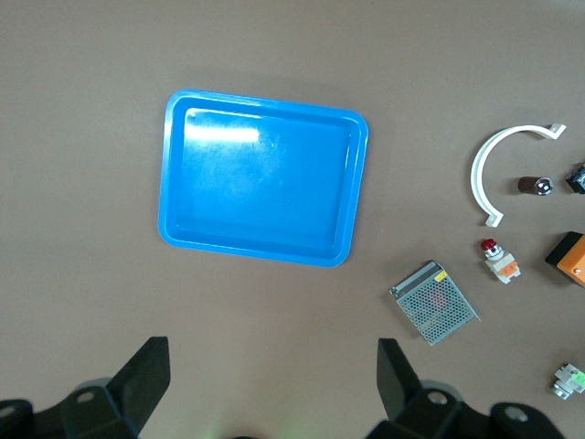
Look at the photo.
Q1. The capacitor sits toward which compass direction, west or east, if this photo was taken with the camera level and looking north?
A1. east

Q2. To keep a napkin apart from the capacitor, which side of the photo, left or right, should it be placed on?
A2. left

